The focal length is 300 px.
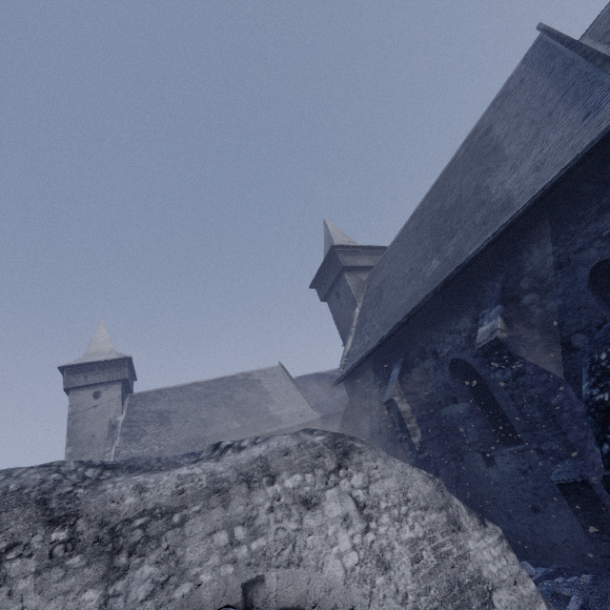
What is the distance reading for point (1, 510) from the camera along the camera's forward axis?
2.16 m

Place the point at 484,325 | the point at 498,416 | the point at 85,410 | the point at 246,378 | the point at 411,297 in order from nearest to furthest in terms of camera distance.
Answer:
the point at 484,325
the point at 498,416
the point at 411,297
the point at 85,410
the point at 246,378

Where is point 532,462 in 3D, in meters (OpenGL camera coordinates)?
(5.60, -3.88, -7.51)

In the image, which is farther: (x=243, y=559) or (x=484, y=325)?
(x=484, y=325)

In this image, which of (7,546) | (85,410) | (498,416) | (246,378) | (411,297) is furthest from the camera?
(246,378)

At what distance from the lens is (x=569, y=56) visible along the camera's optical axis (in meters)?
7.85

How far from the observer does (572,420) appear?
240 inches

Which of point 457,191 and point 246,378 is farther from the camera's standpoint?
point 246,378

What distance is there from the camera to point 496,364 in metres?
7.04

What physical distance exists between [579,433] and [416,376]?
4996 millimetres

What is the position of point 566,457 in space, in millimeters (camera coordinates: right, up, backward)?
(5020, -2917, -5852)

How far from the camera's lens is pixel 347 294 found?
62.0ft

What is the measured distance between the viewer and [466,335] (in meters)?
8.85

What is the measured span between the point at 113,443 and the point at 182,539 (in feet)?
67.4

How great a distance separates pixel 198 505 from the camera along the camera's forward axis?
7.95 ft

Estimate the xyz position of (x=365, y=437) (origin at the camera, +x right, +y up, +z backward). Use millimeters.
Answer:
(2733, -5961, -13773)

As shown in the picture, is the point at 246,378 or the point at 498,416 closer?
the point at 498,416

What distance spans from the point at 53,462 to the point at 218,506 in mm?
1515

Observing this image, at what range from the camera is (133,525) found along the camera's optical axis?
228 centimetres

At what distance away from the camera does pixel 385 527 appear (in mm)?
2605

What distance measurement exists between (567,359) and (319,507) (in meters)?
6.95

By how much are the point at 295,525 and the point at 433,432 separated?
8852mm

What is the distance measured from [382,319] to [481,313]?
5095mm
